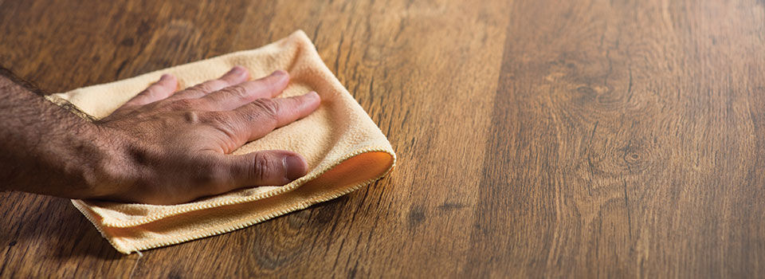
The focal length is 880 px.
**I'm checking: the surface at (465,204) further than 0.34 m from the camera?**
Yes

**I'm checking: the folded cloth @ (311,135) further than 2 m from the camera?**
No

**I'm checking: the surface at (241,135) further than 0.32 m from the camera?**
Yes

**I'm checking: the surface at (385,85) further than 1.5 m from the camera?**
No

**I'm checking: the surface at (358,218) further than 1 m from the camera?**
No

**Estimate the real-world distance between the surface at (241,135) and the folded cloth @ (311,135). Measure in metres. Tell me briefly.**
The distance separating the surface at (241,135) and the folded cloth @ (311,135) is roughly 0.056 m.

